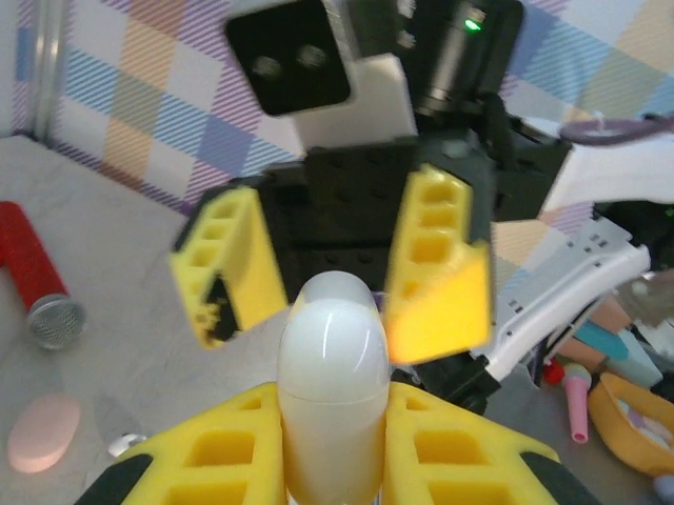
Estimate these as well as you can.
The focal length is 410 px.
**Tell me the distance from the camera to the white case seen at (329, 390).**
70 mm

**How distant is the white case seen at (329, 390) from the surface at (571, 262)?**
425 mm

**What's the camera depth reading for the surface at (44, 130)?**
761 mm

**For this image, determine the depth of the surface at (354, 476).**
76 mm

**Check if the surface at (571, 262) is closer to camera than the surface at (213, 470). Answer yes or no.**
no

**What's farther from the viewpoint: the surface at (326, 487) or the surface at (382, 104)?**
the surface at (382, 104)

